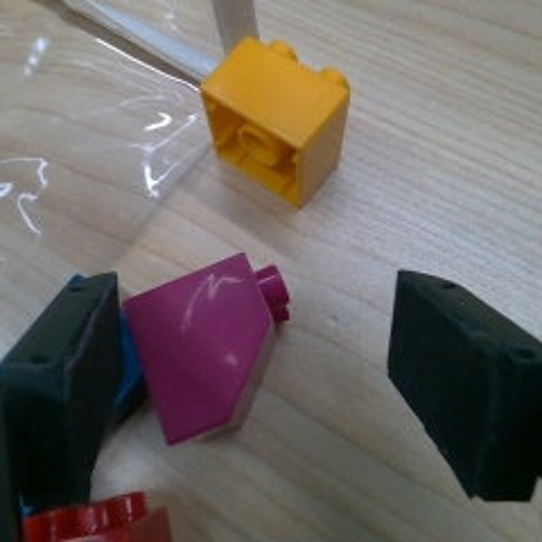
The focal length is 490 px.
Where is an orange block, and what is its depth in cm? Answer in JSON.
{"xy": [278, 120], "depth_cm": 11.3}
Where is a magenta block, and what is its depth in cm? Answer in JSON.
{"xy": [206, 339], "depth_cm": 10.0}
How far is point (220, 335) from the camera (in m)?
0.10
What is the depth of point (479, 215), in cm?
13.1
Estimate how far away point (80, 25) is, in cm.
17.3
